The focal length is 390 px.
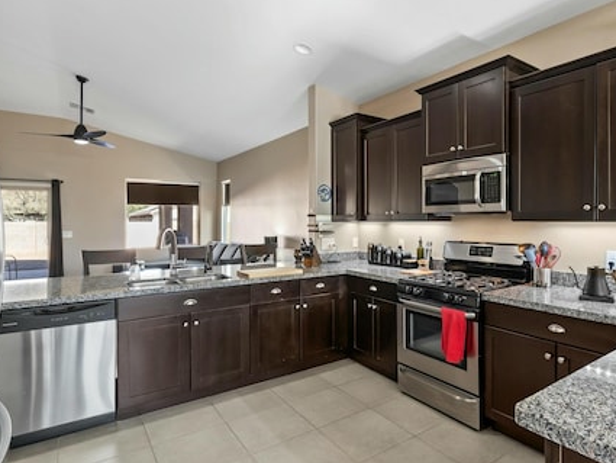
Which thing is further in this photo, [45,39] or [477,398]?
[45,39]

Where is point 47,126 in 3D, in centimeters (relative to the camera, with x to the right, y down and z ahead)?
(-494, -206, 820)

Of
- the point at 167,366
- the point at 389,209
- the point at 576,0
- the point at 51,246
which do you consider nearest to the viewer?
the point at 576,0

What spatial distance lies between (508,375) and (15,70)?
6.82 m

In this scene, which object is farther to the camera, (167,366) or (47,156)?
(47,156)

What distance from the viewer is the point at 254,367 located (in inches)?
136

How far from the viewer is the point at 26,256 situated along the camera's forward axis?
829cm

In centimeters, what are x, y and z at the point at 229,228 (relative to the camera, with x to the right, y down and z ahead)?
(-172, -10, 933)

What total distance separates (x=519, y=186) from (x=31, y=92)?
288 inches

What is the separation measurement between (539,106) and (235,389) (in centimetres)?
319

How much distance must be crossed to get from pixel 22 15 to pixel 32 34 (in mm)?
408

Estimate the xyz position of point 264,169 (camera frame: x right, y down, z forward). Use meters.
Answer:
(-0.75, -1.19, 7.39)

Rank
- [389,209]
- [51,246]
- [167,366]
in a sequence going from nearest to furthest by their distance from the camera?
[167,366] → [389,209] → [51,246]

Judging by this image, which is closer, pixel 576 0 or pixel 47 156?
pixel 576 0

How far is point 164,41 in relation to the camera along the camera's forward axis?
403 cm

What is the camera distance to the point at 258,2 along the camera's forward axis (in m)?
3.09

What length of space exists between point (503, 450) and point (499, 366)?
1.56 ft

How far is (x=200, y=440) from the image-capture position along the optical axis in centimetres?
270

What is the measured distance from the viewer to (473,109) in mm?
2838

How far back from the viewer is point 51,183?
26.9ft

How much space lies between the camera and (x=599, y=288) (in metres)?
2.11

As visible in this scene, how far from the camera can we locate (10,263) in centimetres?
805

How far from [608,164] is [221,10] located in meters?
3.16
